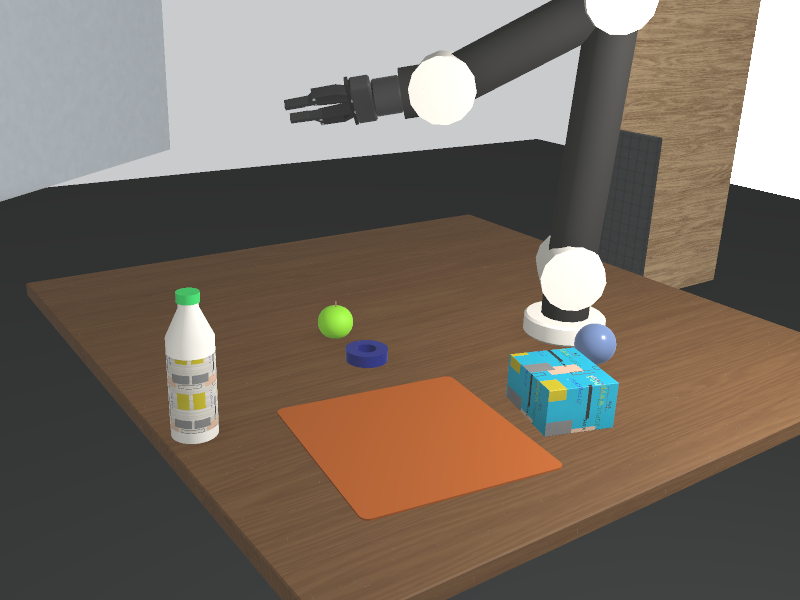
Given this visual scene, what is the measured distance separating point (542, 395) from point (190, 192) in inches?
167.48

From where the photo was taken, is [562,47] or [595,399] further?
[562,47]

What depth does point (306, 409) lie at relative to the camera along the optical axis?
121.5cm

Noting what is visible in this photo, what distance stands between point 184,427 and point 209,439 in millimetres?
38

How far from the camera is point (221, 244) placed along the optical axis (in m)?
4.14

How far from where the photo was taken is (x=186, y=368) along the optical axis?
42.62 inches

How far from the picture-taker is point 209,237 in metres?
4.24

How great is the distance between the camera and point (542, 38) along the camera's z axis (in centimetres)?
132.8

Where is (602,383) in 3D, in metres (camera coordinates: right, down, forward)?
(0.276, 0.114, 1.173)

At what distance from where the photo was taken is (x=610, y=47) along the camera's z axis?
1.32 metres

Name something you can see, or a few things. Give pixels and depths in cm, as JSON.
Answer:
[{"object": "ball", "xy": [595, 342], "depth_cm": 136.3}, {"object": "bottle", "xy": [191, 372], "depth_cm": 108.5}]

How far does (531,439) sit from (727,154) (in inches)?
113.85

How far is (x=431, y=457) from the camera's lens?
110.4 centimetres

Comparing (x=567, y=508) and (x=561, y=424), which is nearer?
(x=567, y=508)

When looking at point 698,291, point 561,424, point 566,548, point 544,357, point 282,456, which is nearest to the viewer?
point 282,456

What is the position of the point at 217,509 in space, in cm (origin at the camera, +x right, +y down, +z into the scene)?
(-21.1, 24.2, 99.7)

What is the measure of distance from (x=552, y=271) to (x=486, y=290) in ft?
0.99

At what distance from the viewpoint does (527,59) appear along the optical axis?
53.06 inches
